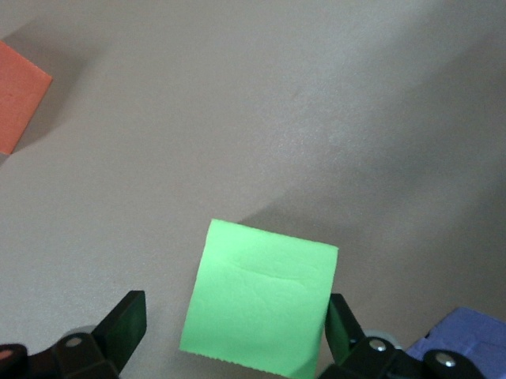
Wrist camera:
Robot, is the green block under 2 in from your finger tips?
yep
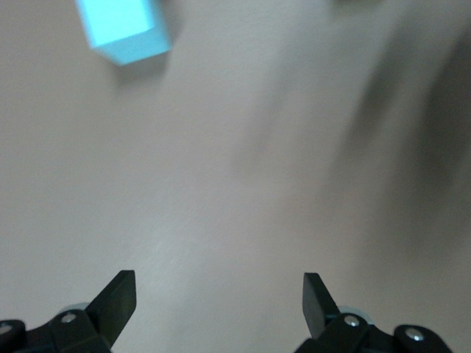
Robot, is the light blue block under 5 in from your finger tips?
nope
